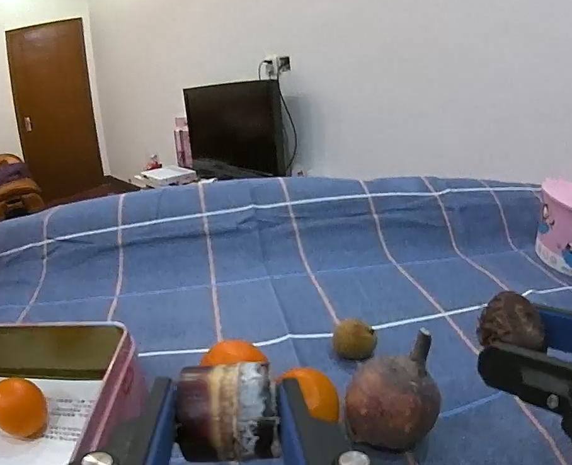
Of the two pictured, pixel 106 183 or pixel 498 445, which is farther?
pixel 106 183

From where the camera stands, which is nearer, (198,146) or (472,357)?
(472,357)

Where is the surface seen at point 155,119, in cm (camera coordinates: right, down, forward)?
(-98.7, -91.9, 283.0)

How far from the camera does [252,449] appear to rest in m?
0.100

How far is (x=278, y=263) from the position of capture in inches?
14.45

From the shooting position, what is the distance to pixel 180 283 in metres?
0.336

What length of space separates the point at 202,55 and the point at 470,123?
1633 mm

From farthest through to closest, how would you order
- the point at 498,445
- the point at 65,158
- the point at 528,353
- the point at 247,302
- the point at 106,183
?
the point at 106,183
the point at 65,158
the point at 247,302
the point at 498,445
the point at 528,353

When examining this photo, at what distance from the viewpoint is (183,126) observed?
2279 mm

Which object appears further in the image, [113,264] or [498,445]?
[113,264]

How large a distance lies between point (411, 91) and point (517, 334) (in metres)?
1.275

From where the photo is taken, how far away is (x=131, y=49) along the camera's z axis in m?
2.860

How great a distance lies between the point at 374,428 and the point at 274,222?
10.20 inches

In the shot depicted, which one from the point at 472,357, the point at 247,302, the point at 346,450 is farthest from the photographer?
the point at 247,302

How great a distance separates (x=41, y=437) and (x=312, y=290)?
0.781 feet

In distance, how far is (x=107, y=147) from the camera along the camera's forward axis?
3975 mm

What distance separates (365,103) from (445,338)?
128.9 centimetres

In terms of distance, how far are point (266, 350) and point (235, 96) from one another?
1667 mm

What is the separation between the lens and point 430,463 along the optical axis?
0.161 metres

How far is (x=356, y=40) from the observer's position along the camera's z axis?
1330mm

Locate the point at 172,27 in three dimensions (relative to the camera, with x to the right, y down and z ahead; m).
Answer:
(-0.699, -1.421, 2.273)

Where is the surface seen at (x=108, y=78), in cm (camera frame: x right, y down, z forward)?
(-172.7, -165.0, 343.6)

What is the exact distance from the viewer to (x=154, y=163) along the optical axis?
237.9 cm
